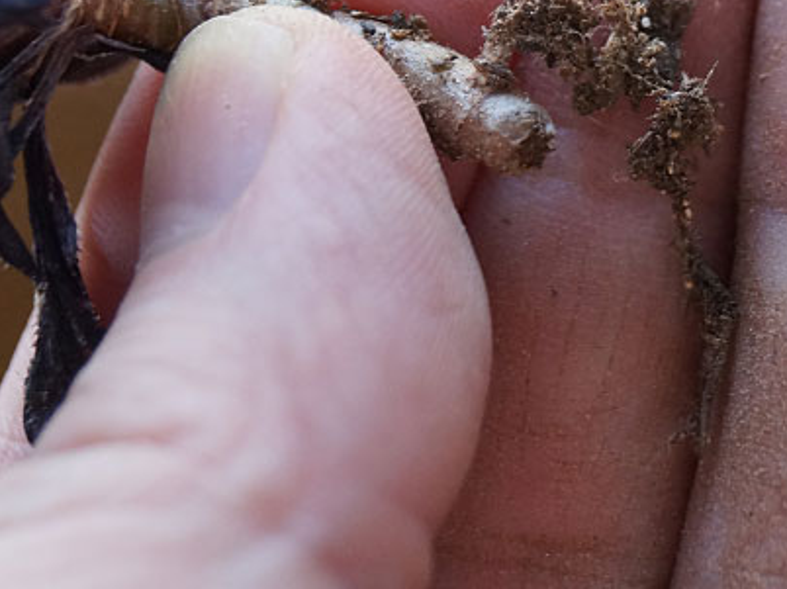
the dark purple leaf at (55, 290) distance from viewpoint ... 9.3 centimetres.
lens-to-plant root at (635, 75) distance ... 9.8 centimetres.
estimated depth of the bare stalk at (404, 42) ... 9.8 centimetres.
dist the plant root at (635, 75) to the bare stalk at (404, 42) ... 1.4 centimetres.
